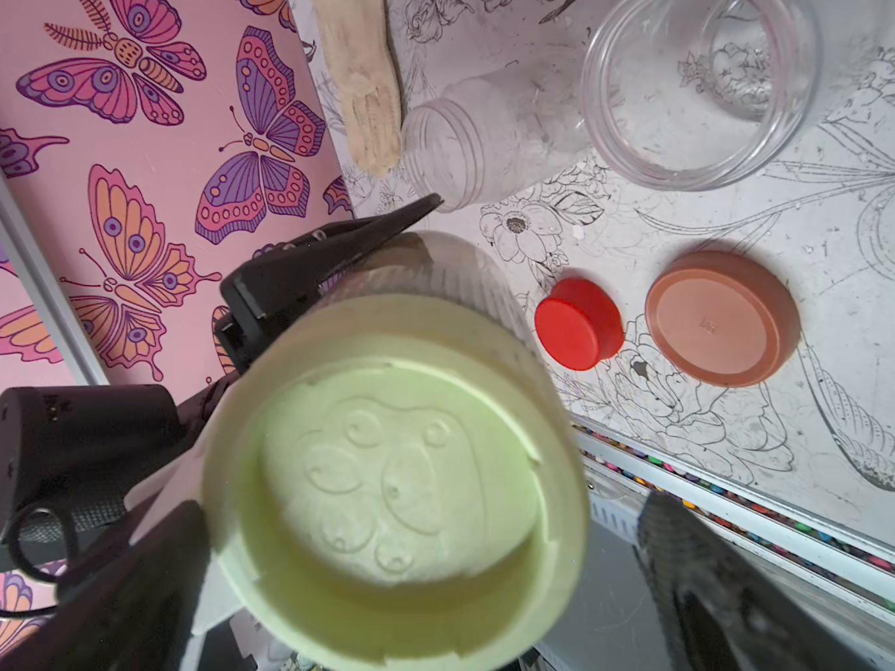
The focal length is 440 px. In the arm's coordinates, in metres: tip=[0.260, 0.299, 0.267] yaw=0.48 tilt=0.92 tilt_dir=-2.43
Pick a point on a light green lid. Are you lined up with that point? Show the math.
Light green lid: at (397, 496)
Spot straight below the gripper: (426, 526)
Error right in the image ≈ -0.004 m
Error up in the image ≈ 0.012 m
Image right, in the arm's axes = (cos(yaw), sin(yaw)) = (cos(0.48), sin(0.48)) = (0.887, 0.462)
Image up, in the arm's axes = (-sin(yaw), cos(yaw)) = (-0.462, 0.887)
Move = error right × image right + error up × image up = -0.004 × (0.887, 0.462) + 0.012 × (-0.462, 0.887) = (-0.009, 0.009) m
New position = tip + move = (0.260, 0.299) + (-0.009, 0.009) = (0.251, 0.308) m
Distance to move = √((-0.009)² + 0.009²) = 0.013 m
Lined up (within 0.02 m)? 0.013 < 0.02, so yes
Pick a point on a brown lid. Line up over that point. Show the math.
Brown lid: at (722, 315)
Spot straight below the gripper: (426, 526)
Error right in the image ≈ -0.013 m, ignoring height (the point only appears right of the landing spot because of the viewpoint)
Error up in the image ≈ -0.087 m, ignoring height (the point only appears above the landing spot because of the viewpoint)
Image right, in the arm's axes = (cos(yaw), sin(yaw)) = (cos(0.48), sin(0.48)) = (0.887, 0.462)
Image up, in the arm's axes = (-sin(yaw), cos(yaw)) = (-0.462, 0.887)
Move = error right × image right + error up × image up = -0.013 × (0.887, 0.462) + (-0.087) × (-0.462, 0.887) = (0.029, -0.083) m
New position = tip + move = (0.260, 0.299) + (0.029, -0.083) = (0.289, 0.216) m
Distance to move = √(0.029² + (-0.083)²) = 0.088 m
Lined up before the move (within 0.02 m)? 0.088 ≥ 0.02, so no
